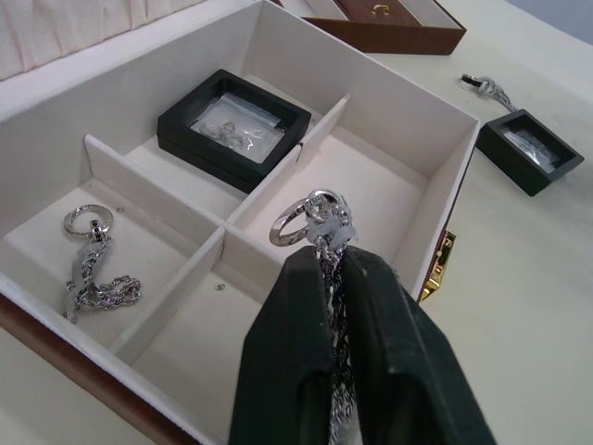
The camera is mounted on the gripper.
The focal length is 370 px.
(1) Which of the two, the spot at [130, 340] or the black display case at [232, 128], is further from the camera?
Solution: I'd go with the black display case at [232, 128].
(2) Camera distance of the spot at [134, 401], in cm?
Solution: Depth: 9.2 cm.
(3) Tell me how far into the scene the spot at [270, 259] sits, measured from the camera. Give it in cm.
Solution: Roughly 15.5 cm from the viewpoint.
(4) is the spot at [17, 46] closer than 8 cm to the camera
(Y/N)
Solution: N
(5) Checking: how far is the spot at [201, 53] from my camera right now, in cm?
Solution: It's roughly 20.8 cm from the lens.
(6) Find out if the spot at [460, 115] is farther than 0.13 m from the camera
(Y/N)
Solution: Y
